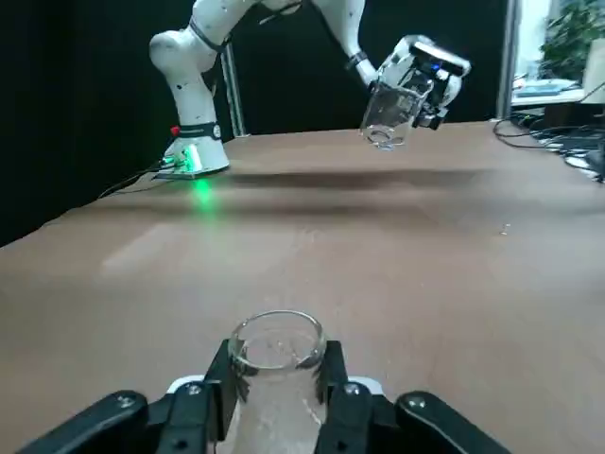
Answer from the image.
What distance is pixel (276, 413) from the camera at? That's 13.9 cm.
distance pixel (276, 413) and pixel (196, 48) Best guess: 102.6 cm.
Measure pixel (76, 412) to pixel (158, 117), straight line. I'd say 107.5 cm.
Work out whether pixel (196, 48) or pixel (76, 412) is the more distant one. Pixel (196, 48), I'd say.
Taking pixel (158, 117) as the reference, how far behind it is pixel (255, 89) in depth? It's 49.8 cm deeper.
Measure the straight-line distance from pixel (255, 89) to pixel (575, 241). 150.0 cm
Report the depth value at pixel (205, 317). 45.1 cm.
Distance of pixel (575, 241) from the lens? Roughly 53.3 cm.
